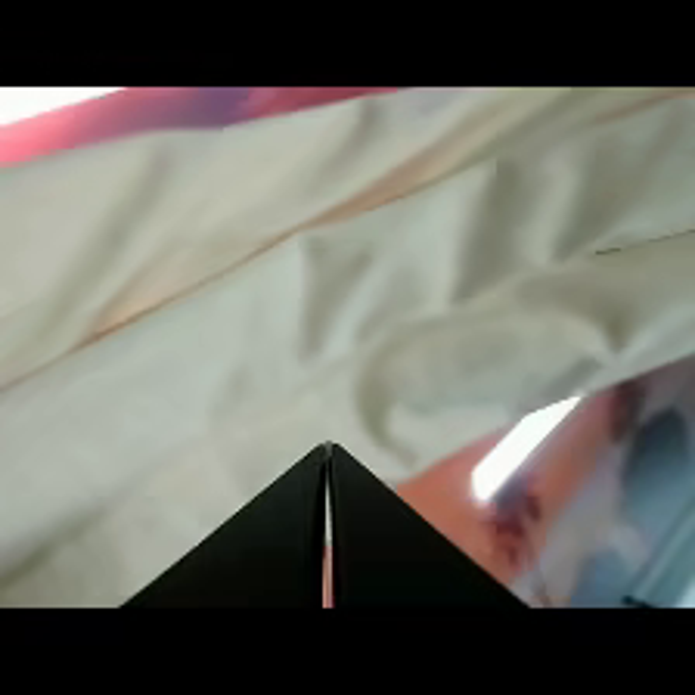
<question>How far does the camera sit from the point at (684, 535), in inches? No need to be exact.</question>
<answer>Roughly 19 inches.</answer>
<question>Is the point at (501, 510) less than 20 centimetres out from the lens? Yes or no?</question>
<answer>no</answer>
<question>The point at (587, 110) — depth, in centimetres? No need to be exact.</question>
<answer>The point at (587, 110) sits about 36 centimetres away.</answer>
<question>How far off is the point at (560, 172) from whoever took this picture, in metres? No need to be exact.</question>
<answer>Estimated at 0.35 metres.</answer>
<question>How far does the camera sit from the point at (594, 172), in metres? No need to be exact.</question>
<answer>The point at (594, 172) sits about 0.37 metres away.</answer>
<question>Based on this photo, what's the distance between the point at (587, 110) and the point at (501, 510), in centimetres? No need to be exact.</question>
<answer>About 20 centimetres, straight-line.</answer>
